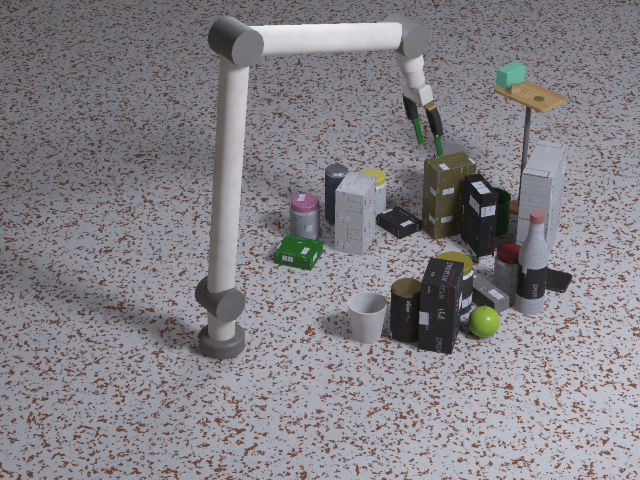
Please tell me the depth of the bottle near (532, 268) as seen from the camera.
The camera is 2.92 metres from the bottle near (532, 268).

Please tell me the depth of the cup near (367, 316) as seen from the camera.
The camera is 2.85 metres from the cup near (367, 316).

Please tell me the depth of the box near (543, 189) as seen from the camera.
The camera is 3.03 metres from the box near (543, 189).

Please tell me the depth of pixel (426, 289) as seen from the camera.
The camera is 2.80 metres from pixel (426, 289).

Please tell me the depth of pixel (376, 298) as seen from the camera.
The camera is 2.91 metres from pixel (376, 298).

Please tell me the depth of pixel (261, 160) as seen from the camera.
The camera is 3.53 metres from pixel (261, 160).

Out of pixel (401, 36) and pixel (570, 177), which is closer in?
It looks like pixel (401, 36) is nearer.

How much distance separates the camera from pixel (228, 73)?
Maybe 2.57 metres.

